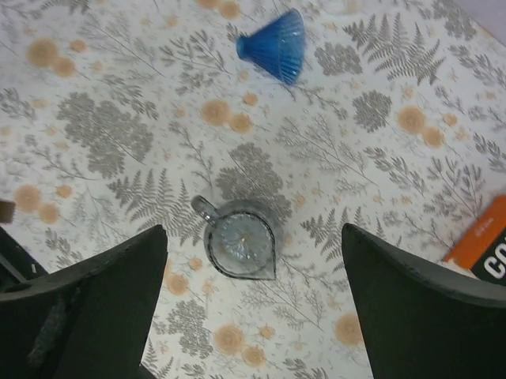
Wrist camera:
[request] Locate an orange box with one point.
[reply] (x=490, y=245)
